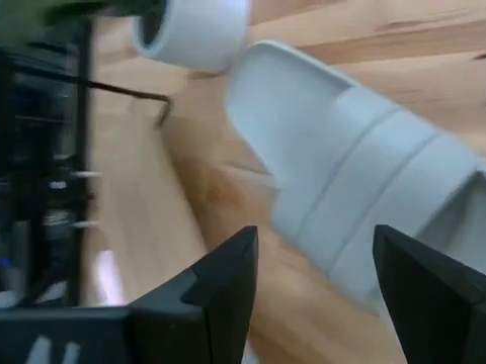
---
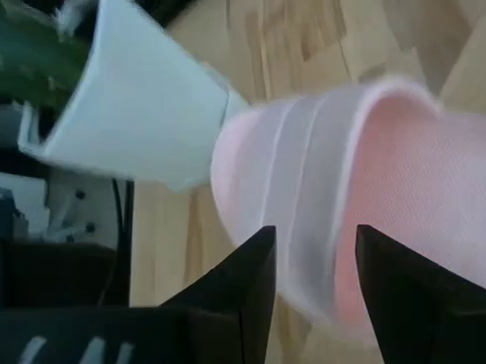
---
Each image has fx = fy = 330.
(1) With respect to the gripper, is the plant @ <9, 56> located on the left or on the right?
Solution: Left.
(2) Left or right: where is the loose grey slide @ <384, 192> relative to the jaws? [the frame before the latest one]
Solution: Right.
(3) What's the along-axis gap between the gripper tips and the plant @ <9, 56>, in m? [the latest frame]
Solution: Around 0.119 metres.
